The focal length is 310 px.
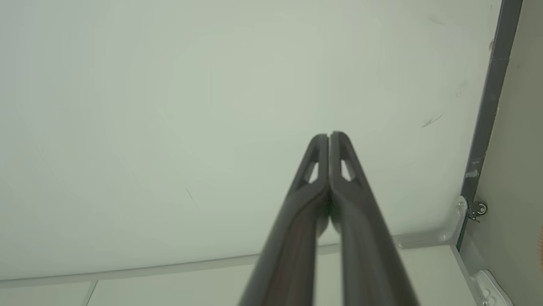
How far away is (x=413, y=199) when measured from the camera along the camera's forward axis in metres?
0.890

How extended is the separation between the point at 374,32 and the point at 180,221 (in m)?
0.706

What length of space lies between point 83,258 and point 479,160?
1.183 meters

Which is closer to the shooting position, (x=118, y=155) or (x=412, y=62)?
(x=412, y=62)

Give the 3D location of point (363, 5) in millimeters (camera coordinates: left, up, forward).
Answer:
(-170, 277, 553)

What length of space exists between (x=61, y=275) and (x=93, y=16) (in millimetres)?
870

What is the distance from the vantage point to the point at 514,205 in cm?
68.3

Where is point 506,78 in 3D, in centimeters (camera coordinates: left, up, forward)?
(-52.7, 16.6, 62.8)

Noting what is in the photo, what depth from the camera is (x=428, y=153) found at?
779mm

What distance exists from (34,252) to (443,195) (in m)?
1.208

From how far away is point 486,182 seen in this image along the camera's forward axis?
2.595 ft

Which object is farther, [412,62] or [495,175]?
[495,175]

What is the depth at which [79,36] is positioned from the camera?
1.967 feet

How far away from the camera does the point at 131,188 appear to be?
84.4 centimetres

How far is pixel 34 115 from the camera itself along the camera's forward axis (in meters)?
0.705

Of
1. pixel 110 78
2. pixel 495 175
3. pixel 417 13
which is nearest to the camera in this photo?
pixel 417 13

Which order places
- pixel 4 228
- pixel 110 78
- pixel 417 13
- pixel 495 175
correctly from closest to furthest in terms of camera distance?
pixel 417 13 → pixel 110 78 → pixel 495 175 → pixel 4 228

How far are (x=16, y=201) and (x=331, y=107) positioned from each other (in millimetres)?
824

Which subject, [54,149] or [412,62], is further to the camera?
[54,149]

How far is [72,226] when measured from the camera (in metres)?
0.930

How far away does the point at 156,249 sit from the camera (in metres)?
1.002

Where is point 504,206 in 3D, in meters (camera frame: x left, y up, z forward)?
(-0.587, -0.138, 0.725)

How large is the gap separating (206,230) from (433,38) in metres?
0.775
